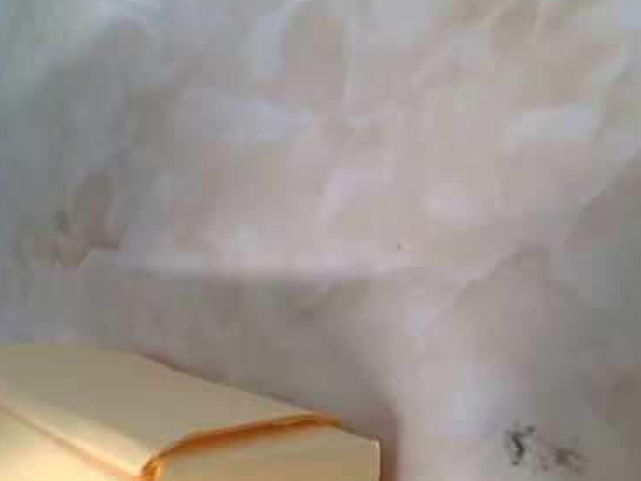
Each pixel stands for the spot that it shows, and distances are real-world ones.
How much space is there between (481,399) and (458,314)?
0.048 ft

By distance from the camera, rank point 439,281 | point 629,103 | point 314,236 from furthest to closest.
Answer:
point 314,236, point 439,281, point 629,103

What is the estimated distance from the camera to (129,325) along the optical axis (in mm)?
194

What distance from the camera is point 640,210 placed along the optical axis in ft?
0.31

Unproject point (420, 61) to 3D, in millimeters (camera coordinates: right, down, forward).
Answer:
(18, -32, 125)

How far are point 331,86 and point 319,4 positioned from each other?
0.02m

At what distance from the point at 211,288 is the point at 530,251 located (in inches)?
3.37

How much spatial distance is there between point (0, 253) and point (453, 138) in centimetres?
20.9

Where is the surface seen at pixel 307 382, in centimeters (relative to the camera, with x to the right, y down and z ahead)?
(-0.3, 2.9, 14.0)

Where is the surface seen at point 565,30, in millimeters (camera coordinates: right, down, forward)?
(37, -32, 104)

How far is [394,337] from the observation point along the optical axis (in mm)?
124

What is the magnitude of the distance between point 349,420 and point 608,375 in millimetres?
54

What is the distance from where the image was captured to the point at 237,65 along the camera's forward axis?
16.5 centimetres

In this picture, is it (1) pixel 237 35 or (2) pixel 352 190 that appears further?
(1) pixel 237 35

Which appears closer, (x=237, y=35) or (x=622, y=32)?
(x=622, y=32)

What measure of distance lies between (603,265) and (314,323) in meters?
0.06

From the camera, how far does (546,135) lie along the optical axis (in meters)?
0.10

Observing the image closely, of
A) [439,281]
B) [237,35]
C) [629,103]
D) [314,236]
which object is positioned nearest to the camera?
[629,103]

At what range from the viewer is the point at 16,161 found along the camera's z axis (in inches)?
10.30

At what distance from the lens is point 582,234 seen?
0.10 meters

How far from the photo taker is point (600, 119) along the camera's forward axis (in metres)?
0.10

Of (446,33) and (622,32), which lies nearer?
(622,32)

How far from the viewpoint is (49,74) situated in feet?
0.80
